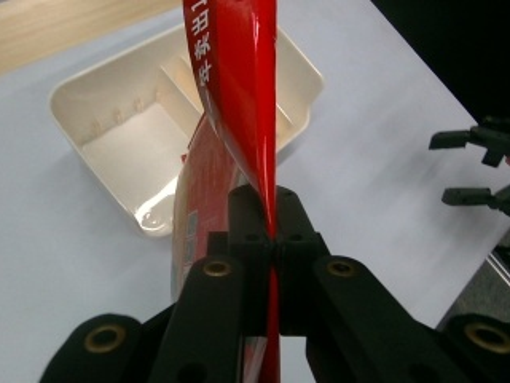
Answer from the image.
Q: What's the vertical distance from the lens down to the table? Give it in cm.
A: 34.6 cm.
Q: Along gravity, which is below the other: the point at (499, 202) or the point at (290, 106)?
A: The point at (290, 106).
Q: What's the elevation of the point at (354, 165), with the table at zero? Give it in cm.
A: 0.0 cm.
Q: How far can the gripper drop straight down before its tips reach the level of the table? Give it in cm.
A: 24.3 cm.
